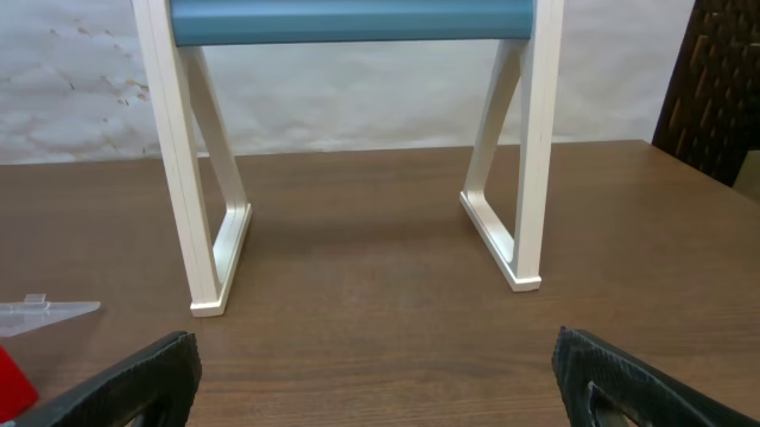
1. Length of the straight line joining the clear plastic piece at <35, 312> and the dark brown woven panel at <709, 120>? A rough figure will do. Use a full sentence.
The dark brown woven panel at <709, 120> lies at a distance from the clear plastic piece at <35, 312> of about 973 millimetres.
